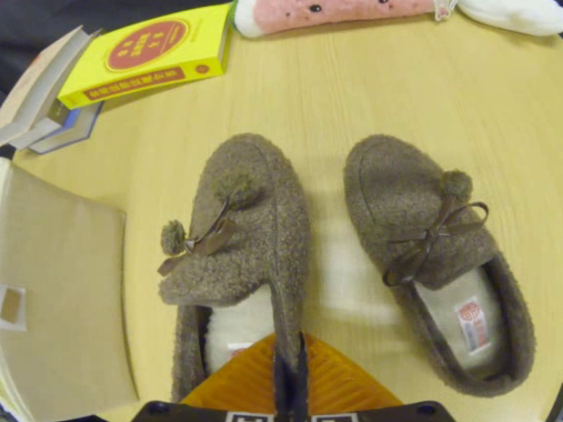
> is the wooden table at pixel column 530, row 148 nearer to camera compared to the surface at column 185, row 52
yes
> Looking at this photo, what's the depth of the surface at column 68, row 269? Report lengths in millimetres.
The surface at column 68, row 269 has a depth from the camera of 216 millimetres.
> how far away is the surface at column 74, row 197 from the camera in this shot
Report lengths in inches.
The surface at column 74, row 197 sits 9.4 inches from the camera.
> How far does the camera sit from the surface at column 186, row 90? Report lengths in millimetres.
The surface at column 186, row 90 sits 354 millimetres from the camera.
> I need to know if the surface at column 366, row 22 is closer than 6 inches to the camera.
no
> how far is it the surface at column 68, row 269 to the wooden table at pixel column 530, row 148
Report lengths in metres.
distance from the surface at column 68, row 269 to the wooden table at pixel column 530, row 148 is roughly 0.482 metres
